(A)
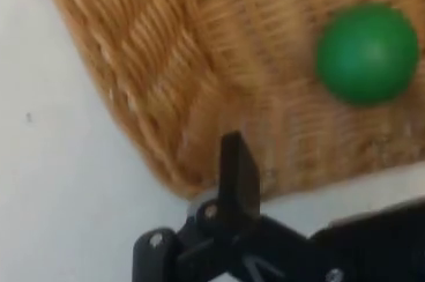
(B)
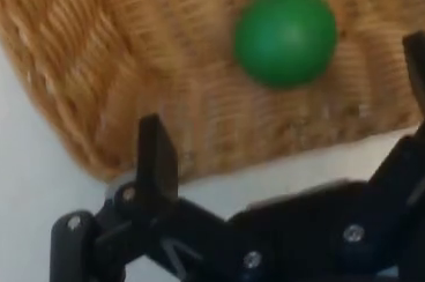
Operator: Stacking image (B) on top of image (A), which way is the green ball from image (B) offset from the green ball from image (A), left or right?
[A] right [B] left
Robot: B
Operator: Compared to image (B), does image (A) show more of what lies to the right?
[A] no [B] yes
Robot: A
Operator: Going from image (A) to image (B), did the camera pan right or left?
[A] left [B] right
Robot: B
